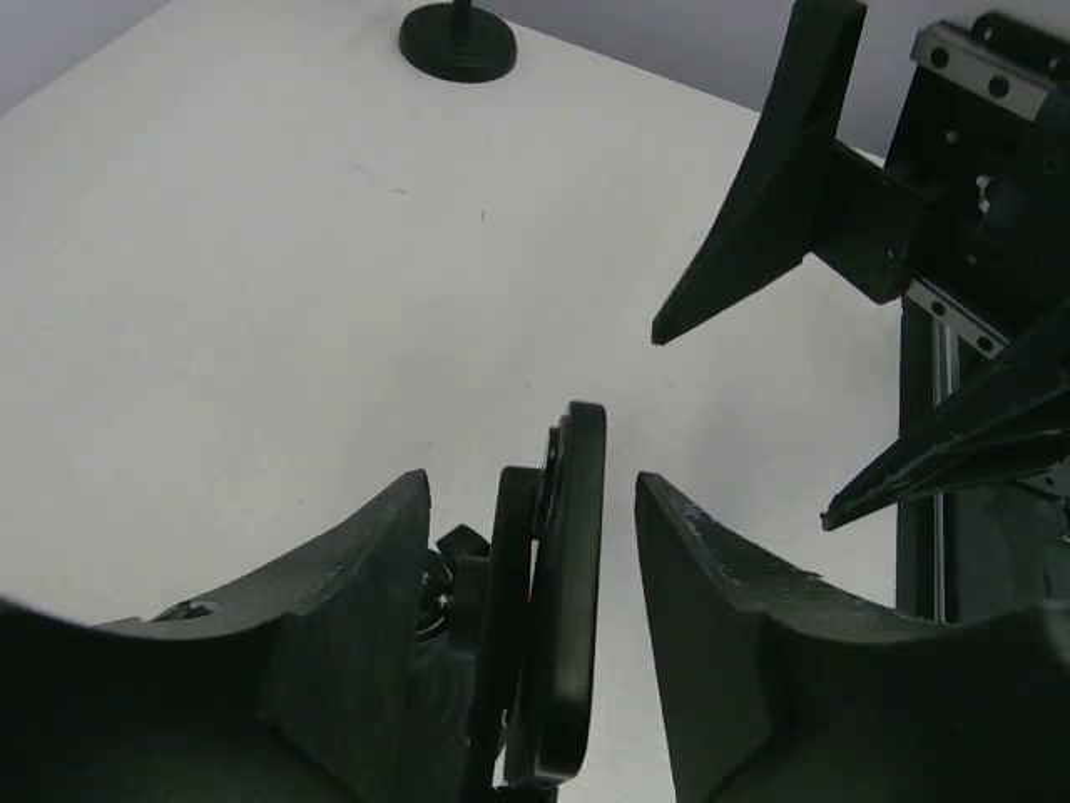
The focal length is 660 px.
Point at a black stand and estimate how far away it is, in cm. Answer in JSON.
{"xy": [458, 42], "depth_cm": 61.0}
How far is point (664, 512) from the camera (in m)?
0.12
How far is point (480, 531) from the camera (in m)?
0.38
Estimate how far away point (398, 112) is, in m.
0.56
